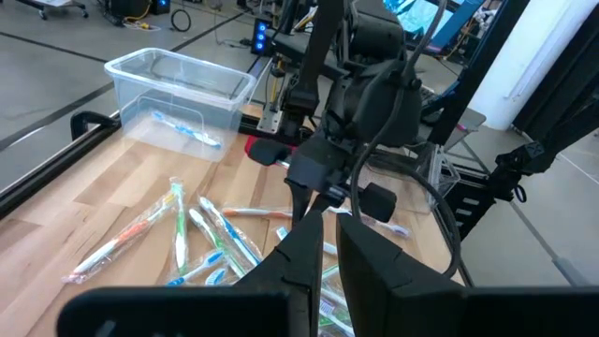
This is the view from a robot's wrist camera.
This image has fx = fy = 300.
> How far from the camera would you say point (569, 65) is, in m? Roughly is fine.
3.38 meters
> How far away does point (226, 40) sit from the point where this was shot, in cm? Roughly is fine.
421 centimeters
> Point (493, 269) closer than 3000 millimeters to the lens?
Yep
